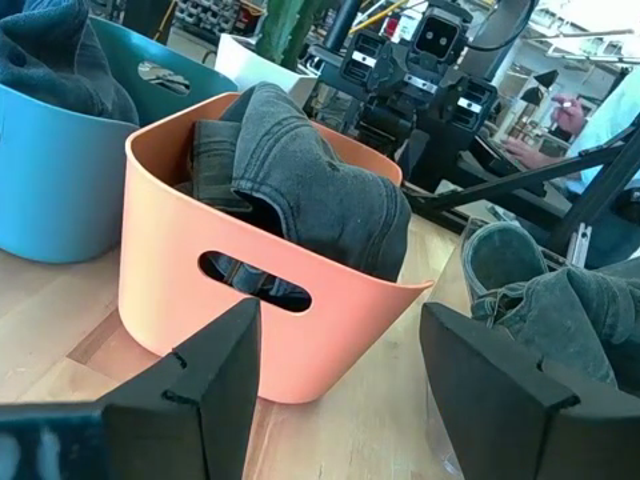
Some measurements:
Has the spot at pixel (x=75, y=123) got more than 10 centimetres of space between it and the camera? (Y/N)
Y.
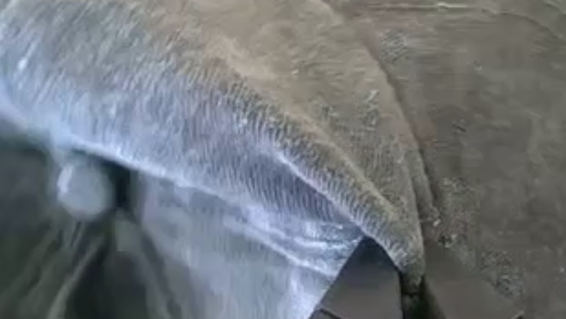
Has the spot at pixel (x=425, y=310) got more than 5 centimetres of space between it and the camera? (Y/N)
Y.
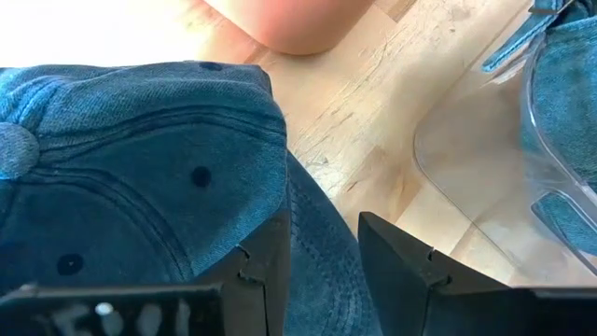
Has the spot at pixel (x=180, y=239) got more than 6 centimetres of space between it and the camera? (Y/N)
Y.
